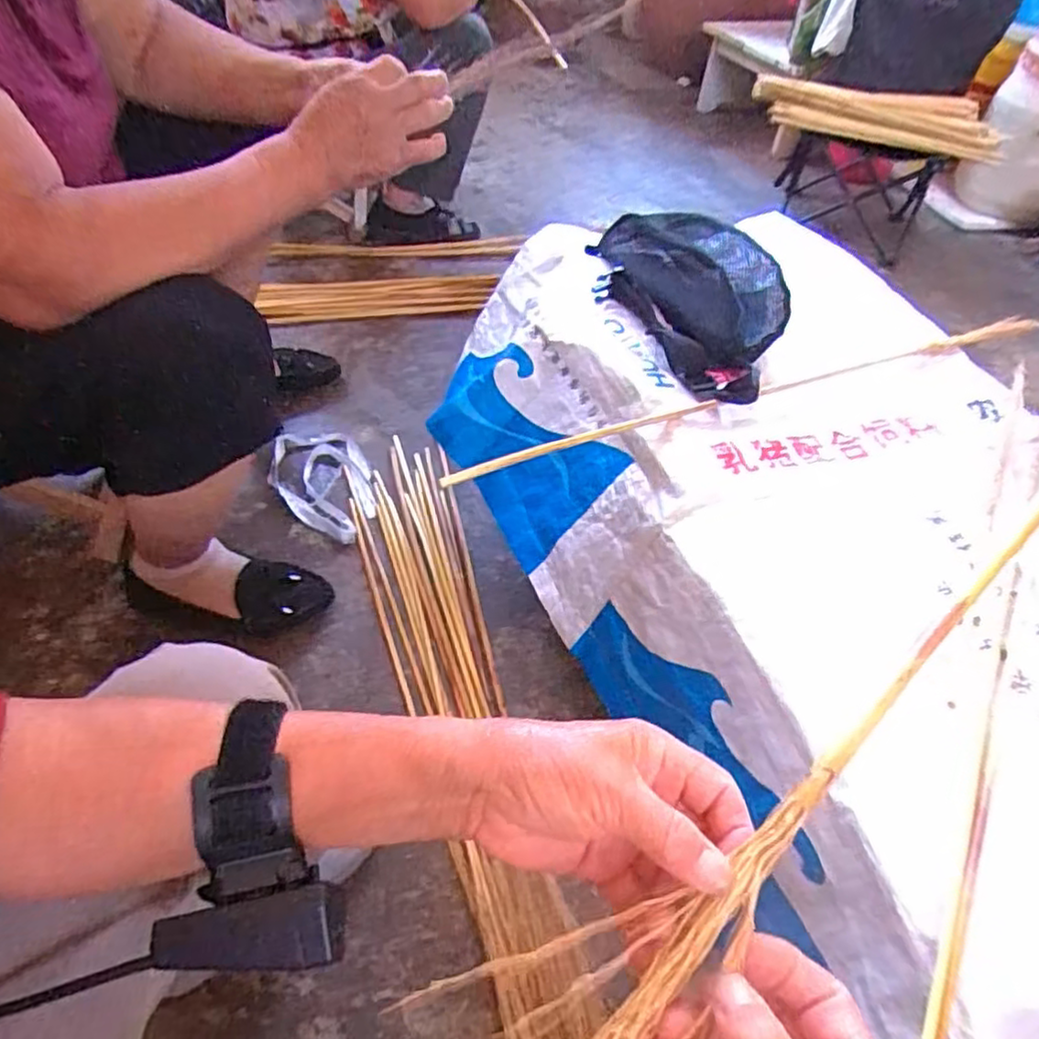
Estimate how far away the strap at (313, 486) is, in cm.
101.8
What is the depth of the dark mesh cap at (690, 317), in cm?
80.9
